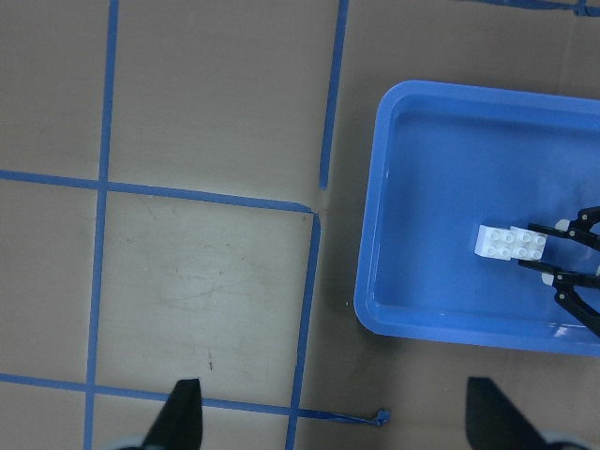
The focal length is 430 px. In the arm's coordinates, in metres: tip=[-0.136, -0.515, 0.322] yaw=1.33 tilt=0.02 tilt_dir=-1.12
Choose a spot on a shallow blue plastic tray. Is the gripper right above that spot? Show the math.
Shallow blue plastic tray: pixel (467, 157)
Spot straight below the gripper: (317, 243)
Error right in the image: about 0.162 m
Error up in the image: about 0.094 m
Image right, in the arm's axes = (cos(yaw), sin(yaw)) = (cos(1.33), sin(1.33)) = (0.238, 0.971)
Image up, in the arm's axes = (-sin(yaw), cos(yaw)) = (-0.971, 0.238)
Move = error right * image right + error up * image up = 0.162 * (0.238, 0.971) + 0.094 * (-0.971, 0.238) = (-0.053, 0.180) m
Goal = tip + move = (-0.136, -0.515) + (-0.053, 0.180) = (-0.189, -0.335) m
Length of the move = sqrt((-0.053)^2 + 0.180^2) = 0.188 m
Lined up (within 0.02 m)? 0.188 >= 0.02, so no
